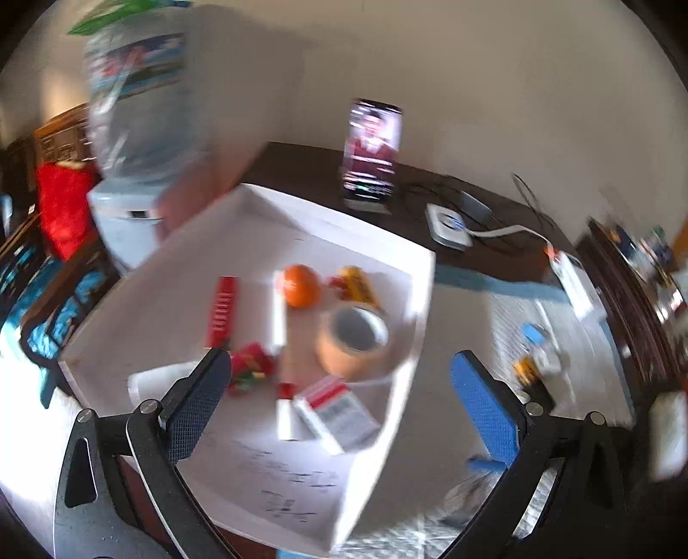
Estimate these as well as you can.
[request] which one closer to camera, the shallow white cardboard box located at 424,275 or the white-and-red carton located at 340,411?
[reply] The white-and-red carton
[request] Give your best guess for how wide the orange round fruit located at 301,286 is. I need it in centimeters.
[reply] Around 3.6cm
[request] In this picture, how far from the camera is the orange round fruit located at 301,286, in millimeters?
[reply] Around 230mm
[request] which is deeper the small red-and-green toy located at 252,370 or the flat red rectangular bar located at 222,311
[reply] The flat red rectangular bar
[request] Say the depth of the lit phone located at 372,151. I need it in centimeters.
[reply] Around 36.1cm
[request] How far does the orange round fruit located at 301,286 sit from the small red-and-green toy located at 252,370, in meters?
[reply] Around 0.086m
